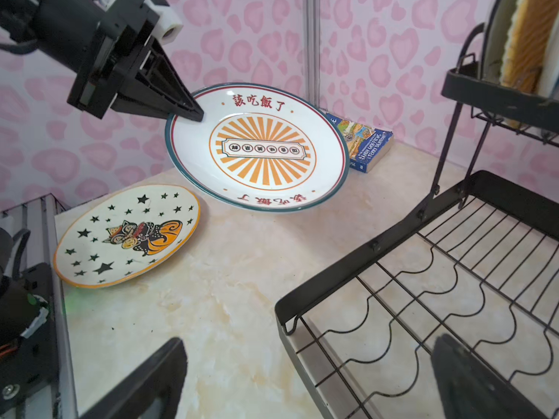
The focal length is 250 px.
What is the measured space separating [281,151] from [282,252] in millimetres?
167

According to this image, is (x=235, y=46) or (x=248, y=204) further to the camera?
(x=235, y=46)

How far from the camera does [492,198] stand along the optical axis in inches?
15.18

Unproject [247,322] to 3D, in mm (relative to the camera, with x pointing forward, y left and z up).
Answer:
(330, 39, -137)

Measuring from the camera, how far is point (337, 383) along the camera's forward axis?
0.873 feet

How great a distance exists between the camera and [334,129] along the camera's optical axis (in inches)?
12.45

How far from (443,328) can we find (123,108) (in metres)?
0.414

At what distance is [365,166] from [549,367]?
387mm

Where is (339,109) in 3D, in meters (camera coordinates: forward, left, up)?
(0.784, -0.196, 0.300)

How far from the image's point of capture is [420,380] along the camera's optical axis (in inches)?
10.03

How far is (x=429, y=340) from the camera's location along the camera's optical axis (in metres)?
0.279

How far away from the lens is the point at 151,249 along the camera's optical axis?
430 mm

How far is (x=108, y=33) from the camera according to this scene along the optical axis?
203 mm

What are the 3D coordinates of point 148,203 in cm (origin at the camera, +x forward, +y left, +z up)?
(51.5, 24.9, 1.0)

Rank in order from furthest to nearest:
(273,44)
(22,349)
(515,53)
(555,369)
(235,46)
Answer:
1. (273,44)
2. (235,46)
3. (22,349)
4. (555,369)
5. (515,53)

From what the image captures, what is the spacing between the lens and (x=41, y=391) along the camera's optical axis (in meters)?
0.307

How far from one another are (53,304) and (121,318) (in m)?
0.105

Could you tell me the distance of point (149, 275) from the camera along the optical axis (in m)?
0.404

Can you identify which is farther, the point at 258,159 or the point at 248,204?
the point at 258,159

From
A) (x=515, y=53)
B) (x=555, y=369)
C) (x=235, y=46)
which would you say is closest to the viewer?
(x=515, y=53)

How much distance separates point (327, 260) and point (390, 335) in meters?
0.129

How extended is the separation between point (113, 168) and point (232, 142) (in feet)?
1.584
